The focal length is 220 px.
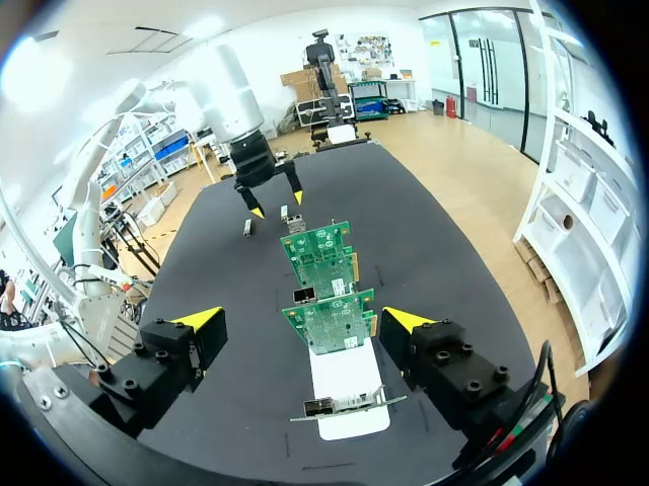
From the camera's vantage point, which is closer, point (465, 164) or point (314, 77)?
point (465, 164)

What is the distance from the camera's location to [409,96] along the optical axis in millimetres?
3381

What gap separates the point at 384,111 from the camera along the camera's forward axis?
3204 mm

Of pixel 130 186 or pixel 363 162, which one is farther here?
pixel 130 186

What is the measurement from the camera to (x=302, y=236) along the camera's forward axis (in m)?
0.20

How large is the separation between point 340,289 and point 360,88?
159.74 inches

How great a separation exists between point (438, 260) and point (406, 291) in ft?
0.27

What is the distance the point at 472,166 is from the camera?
5.628 ft

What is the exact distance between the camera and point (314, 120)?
3.06 metres

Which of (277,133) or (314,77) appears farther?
(277,133)

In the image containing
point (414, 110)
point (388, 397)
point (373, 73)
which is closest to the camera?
point (388, 397)

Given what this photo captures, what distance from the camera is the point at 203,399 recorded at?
8.29 inches

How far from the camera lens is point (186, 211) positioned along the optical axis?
237.8 cm

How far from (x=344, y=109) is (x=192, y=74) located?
10.687 feet

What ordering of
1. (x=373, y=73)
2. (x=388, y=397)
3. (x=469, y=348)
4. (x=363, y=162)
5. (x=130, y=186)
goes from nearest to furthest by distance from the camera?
(x=469, y=348) < (x=388, y=397) < (x=363, y=162) < (x=373, y=73) < (x=130, y=186)

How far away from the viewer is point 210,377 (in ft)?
0.78

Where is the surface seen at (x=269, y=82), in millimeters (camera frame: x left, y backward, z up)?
(706, -2937, 2634)

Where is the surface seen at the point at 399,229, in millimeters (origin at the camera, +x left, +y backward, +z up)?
(-163, -372, 12)

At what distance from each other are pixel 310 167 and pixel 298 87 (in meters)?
3.10

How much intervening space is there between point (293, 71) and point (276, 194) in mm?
3531

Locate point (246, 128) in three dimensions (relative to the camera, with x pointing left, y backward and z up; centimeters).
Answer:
(10.7, -31.7, 18.2)

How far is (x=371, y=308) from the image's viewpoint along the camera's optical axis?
277mm

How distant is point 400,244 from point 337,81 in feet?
10.83
